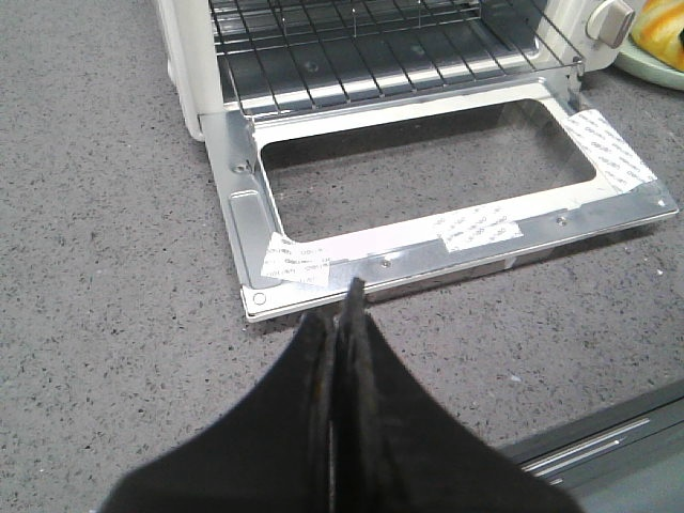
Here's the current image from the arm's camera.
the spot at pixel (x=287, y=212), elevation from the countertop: 0 in
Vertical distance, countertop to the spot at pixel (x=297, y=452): 8 in
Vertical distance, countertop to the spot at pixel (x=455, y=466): 8 in
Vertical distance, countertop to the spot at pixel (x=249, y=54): 2 in
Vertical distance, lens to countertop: 11 in
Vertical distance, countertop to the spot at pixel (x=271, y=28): 2 in
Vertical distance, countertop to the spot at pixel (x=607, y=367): 0 in
